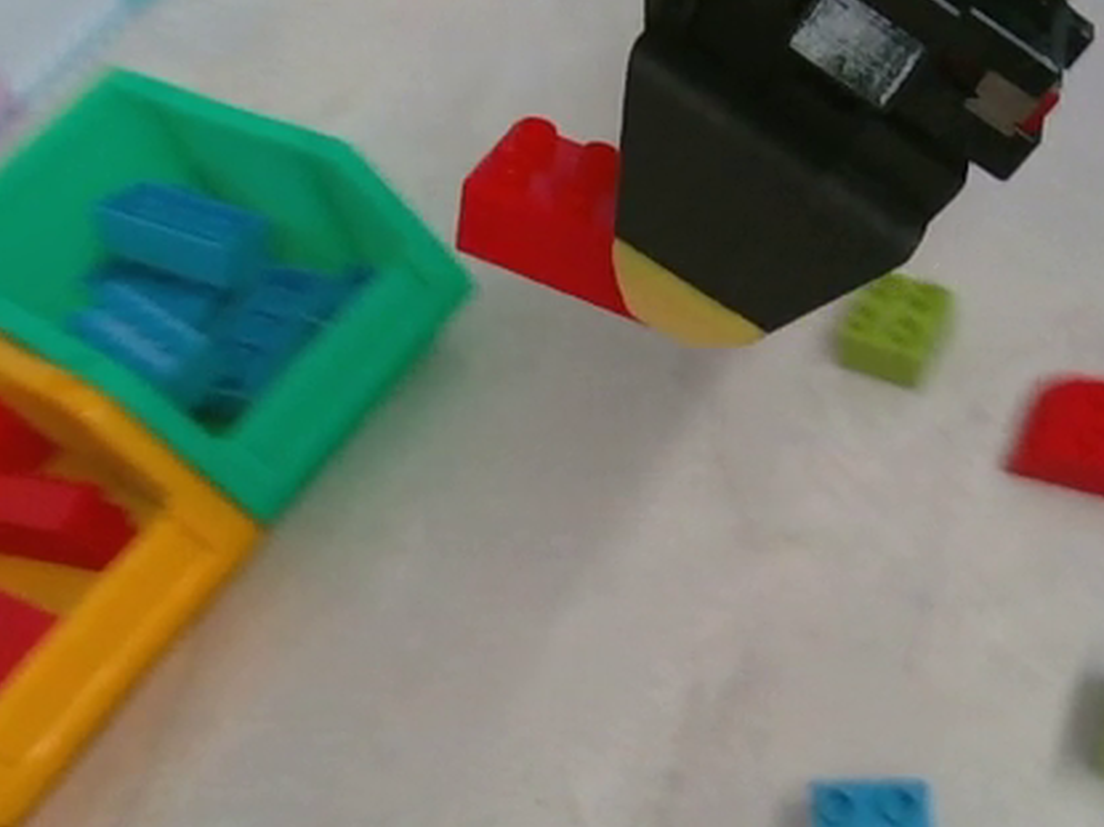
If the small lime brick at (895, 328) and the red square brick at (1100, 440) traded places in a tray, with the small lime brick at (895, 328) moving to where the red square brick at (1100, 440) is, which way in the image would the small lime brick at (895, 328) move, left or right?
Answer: Right
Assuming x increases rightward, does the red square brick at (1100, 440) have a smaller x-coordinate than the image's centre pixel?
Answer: No
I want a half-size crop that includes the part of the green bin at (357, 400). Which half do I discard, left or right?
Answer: Right
